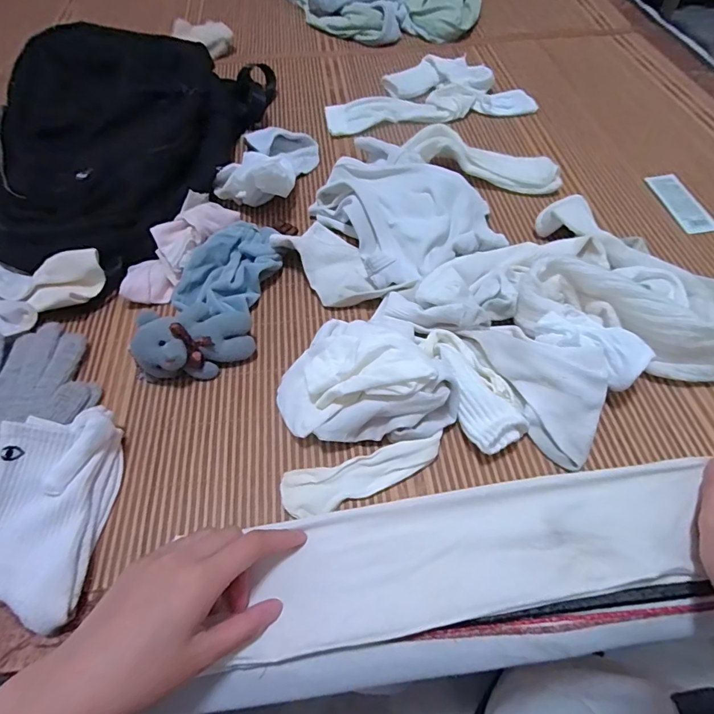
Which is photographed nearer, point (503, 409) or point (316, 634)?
point (316, 634)

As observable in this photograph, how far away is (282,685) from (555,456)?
0.262 meters

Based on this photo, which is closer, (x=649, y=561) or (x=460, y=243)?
(x=649, y=561)

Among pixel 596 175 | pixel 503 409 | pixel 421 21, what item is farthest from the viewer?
pixel 421 21

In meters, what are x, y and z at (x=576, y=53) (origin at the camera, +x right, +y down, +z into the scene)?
(0.379, -0.525, 0.768)

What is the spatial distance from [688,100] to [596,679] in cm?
79.2

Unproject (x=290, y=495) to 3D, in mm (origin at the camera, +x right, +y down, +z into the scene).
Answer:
(-53, 110, 355)

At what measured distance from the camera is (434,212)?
1.597ft

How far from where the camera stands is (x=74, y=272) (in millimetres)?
473

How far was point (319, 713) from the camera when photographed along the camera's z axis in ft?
2.090

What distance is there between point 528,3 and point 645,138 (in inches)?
18.33

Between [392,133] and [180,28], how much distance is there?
0.439 metres

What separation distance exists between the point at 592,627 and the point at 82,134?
774 millimetres

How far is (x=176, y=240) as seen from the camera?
469 millimetres

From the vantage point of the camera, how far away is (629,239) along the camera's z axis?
0.471 metres

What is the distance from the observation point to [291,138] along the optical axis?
2.015 ft

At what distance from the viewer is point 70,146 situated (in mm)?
581

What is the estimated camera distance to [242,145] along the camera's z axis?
64.5 cm

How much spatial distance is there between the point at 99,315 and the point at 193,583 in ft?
1.087

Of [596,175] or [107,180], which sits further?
[596,175]

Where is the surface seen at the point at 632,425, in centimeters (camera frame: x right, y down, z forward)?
(23.6, 5.9, 38.1)

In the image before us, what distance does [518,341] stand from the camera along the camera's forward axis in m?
0.394

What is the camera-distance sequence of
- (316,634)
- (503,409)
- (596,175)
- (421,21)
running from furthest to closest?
(421,21) > (596,175) > (503,409) > (316,634)
